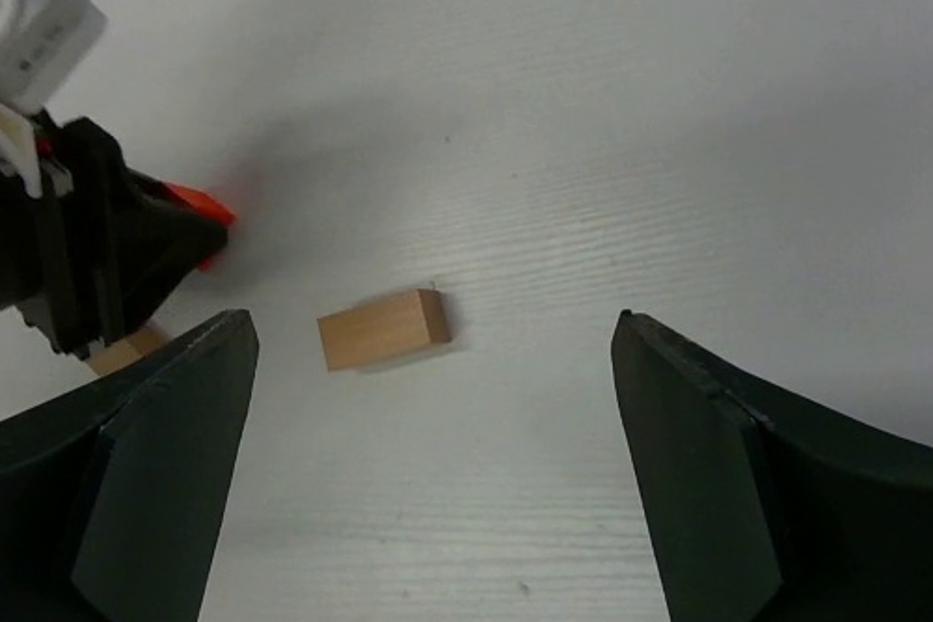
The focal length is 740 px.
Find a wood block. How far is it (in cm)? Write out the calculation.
Pixel: (405, 323)
Endpoints: (324, 346), (442, 313)
Apparent size = sqrt((442 - 324)**2 + (346 - 313)**2) = 123 px
Real size ~ 5.3 cm
Depth = focal length * real size / apparent size = 740 * 5.3 / 123 = 31.9 cm
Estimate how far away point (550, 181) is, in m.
0.316
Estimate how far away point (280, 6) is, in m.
0.379
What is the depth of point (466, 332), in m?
0.321
